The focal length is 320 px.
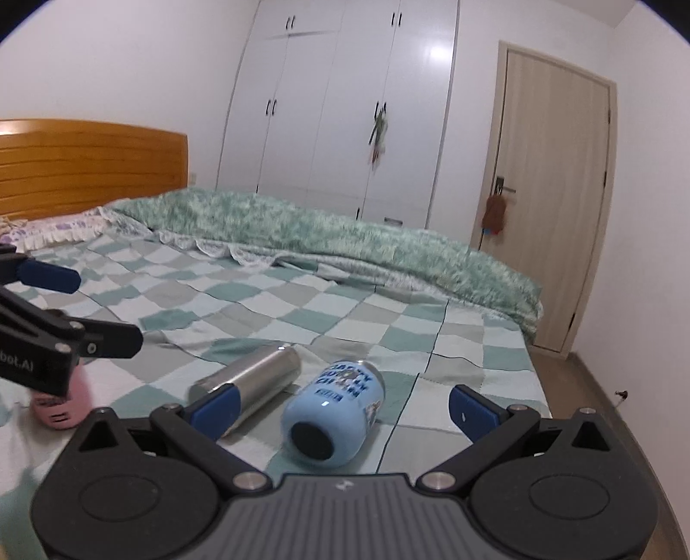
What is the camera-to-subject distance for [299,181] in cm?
217.8

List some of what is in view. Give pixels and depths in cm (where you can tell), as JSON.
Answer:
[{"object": "pink cup", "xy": [65, 405]}, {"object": "floor", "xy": [565, 387], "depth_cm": 158.0}, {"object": "wooden headboard", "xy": [86, 164]}, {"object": "steel cup", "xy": [252, 388], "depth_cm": 32.0}, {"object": "blue cup", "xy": [334, 414], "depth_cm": 27.5}]

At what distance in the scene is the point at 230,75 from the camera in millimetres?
2013

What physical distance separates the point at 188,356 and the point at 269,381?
0.561 feet

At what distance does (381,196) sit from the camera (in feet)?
6.687

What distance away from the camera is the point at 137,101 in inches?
54.05

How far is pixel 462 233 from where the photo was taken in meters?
1.946

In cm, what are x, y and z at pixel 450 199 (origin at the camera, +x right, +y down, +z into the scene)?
(66.1, -72.6, 190.9)

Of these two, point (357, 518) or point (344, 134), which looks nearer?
point (357, 518)

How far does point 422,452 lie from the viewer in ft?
1.039

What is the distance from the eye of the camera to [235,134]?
2230 millimetres

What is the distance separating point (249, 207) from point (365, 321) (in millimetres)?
835

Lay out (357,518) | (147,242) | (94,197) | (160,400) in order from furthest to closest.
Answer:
(94,197) → (147,242) → (160,400) → (357,518)

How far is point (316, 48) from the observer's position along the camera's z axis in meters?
1.832

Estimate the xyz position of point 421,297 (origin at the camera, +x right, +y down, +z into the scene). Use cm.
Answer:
(19.8, -3.8, 84.6)

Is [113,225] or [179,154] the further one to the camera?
[179,154]

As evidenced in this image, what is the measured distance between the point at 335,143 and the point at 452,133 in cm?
80.6

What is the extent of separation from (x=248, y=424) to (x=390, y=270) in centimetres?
67.2
